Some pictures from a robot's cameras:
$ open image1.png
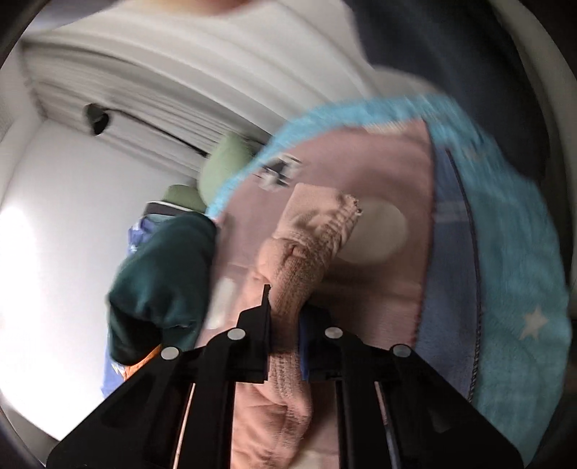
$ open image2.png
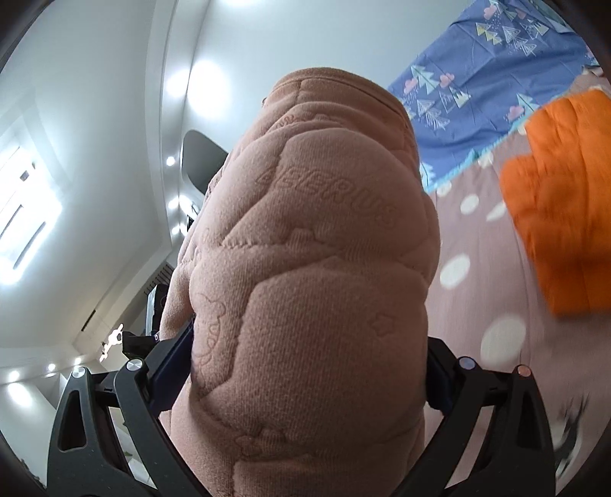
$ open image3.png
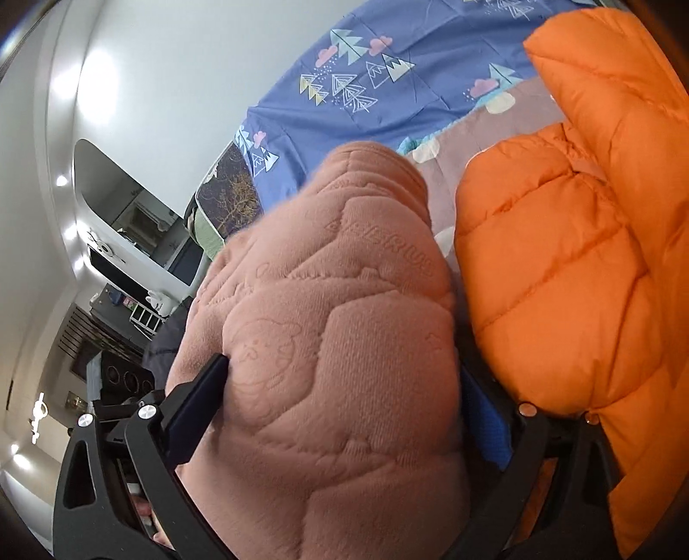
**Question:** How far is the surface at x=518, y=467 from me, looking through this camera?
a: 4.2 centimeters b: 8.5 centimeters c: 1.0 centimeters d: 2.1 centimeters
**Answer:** a: 4.2 centimeters

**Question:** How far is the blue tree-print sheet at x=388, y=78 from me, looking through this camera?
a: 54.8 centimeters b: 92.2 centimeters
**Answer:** a: 54.8 centimeters

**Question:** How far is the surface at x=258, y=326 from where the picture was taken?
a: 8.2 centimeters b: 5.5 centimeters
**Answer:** a: 8.2 centimeters

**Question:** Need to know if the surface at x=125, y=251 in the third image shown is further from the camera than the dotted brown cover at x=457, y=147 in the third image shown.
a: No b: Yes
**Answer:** b: Yes

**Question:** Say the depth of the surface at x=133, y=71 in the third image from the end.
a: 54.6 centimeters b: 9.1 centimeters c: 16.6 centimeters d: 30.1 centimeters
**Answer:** a: 54.6 centimeters

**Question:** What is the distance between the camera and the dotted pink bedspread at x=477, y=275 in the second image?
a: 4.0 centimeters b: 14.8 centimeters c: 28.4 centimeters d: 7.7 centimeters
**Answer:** c: 28.4 centimeters

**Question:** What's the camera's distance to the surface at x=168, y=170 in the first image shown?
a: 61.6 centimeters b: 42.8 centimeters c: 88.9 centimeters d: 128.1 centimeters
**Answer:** d: 128.1 centimeters

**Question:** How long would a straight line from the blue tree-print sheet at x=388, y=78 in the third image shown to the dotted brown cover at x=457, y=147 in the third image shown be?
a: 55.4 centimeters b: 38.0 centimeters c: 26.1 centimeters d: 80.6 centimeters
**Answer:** b: 38.0 centimeters

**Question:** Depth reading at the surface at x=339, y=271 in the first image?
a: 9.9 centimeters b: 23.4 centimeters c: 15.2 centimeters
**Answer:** c: 15.2 centimeters

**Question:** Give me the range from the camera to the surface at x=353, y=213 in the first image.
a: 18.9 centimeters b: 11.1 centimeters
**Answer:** b: 11.1 centimeters

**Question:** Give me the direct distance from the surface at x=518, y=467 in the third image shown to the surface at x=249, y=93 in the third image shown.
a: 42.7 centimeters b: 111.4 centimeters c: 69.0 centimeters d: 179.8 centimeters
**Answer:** b: 111.4 centimeters

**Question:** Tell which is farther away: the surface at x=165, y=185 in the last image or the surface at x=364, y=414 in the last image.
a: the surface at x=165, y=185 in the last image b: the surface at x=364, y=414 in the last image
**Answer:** a: the surface at x=165, y=185 in the last image

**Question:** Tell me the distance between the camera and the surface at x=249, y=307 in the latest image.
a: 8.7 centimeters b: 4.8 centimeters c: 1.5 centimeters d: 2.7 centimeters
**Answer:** a: 8.7 centimeters

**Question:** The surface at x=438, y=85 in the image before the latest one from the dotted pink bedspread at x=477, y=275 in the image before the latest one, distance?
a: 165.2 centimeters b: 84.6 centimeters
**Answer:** b: 84.6 centimeters

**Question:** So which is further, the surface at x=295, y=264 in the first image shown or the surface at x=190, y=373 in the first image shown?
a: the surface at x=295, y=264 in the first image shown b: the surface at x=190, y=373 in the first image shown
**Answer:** a: the surface at x=295, y=264 in the first image shown

